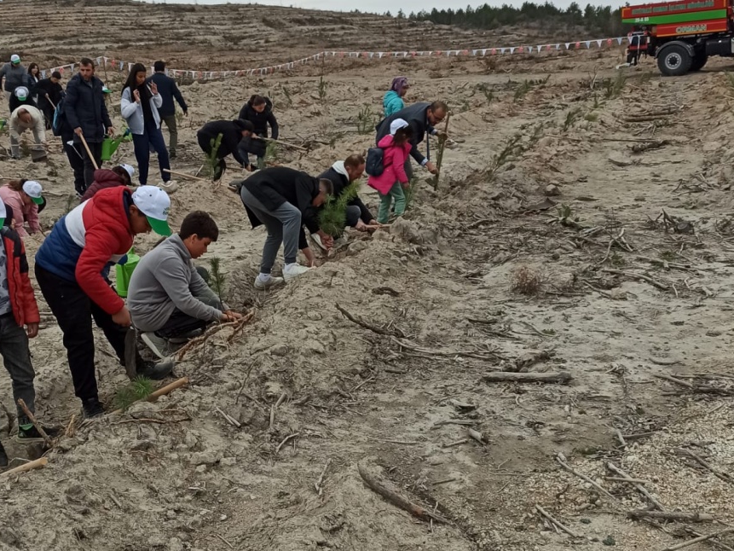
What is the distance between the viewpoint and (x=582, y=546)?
3.32m

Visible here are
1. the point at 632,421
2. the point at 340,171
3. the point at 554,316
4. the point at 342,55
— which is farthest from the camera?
the point at 342,55

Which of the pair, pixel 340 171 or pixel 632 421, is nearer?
pixel 632 421

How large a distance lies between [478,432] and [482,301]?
2164mm

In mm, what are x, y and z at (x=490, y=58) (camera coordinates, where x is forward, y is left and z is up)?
(27574, -4342, 7642)

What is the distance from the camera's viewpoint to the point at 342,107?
61.9 feet

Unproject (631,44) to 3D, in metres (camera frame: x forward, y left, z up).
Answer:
(20.80, -6.95, 6.07)

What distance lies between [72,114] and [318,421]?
6.05m

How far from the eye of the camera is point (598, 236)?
7.63m

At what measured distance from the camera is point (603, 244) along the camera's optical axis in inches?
291

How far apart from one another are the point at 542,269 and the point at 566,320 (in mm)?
1129

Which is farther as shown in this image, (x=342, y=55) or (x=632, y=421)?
(x=342, y=55)

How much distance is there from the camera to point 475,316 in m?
5.99

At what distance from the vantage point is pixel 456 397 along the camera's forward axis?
4704 mm

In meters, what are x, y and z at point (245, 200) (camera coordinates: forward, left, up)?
(6.61, 1.05, 0.65)

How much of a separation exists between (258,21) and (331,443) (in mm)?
40044

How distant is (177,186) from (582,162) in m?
5.43

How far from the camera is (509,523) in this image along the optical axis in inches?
139

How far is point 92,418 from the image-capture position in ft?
14.2

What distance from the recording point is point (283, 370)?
486cm

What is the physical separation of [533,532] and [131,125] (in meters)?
7.38

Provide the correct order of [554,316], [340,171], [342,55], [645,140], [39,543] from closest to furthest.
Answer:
[39,543] → [554,316] → [340,171] → [645,140] → [342,55]

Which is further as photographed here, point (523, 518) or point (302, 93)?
point (302, 93)
